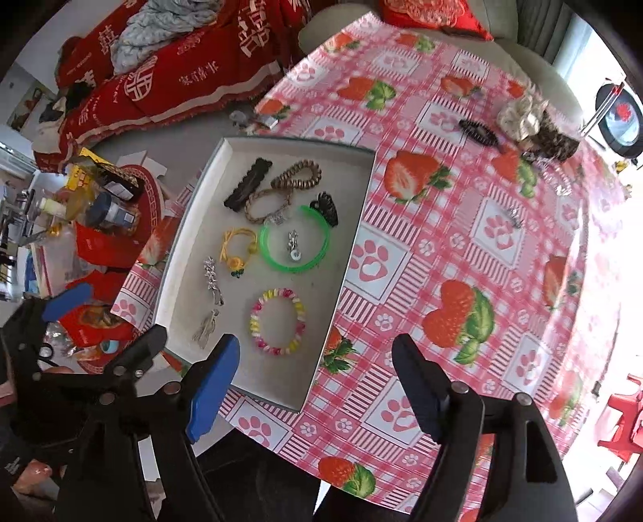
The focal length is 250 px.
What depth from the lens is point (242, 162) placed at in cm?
30.8

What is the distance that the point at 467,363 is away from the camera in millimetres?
223

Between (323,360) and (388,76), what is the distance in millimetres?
442

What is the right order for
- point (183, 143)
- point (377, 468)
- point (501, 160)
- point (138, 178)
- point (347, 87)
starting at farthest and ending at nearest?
1. point (183, 143)
2. point (138, 178)
3. point (347, 87)
4. point (501, 160)
5. point (377, 468)

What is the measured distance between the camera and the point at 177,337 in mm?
283

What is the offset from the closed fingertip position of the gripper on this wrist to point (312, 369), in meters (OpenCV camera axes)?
(-0.003, 0.063, 0.116)

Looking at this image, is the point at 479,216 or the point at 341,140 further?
the point at 341,140

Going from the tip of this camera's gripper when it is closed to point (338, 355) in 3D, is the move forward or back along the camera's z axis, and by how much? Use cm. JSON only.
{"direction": "forward", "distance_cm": 12.1}

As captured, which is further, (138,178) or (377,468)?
(138,178)

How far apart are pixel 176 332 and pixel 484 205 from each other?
0.43 m

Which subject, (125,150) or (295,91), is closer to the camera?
(295,91)

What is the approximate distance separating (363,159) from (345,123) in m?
0.09

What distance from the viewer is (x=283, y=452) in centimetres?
23.8

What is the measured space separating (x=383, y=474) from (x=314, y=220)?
12.39 inches

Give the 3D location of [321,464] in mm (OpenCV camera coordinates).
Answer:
(8, 226, 229)

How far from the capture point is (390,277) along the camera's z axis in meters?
0.25

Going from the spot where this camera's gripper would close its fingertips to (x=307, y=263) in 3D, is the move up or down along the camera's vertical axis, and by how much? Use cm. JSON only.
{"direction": "up", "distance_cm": 4.8}

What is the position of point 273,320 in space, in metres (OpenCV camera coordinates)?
(-0.045, 0.050, 0.262)

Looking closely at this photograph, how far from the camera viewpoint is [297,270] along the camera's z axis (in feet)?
0.85

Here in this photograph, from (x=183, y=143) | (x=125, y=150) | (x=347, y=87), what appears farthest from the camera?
(x=125, y=150)

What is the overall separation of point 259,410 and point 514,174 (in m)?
0.46

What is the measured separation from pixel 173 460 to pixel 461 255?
0.965ft

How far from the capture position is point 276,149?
0.29 metres

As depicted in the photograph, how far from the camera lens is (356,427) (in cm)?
23.4

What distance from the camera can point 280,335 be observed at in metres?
0.26

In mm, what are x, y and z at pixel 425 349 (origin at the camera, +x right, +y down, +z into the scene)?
(117, 80, 235)

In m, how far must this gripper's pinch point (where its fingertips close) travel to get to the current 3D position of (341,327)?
0.13
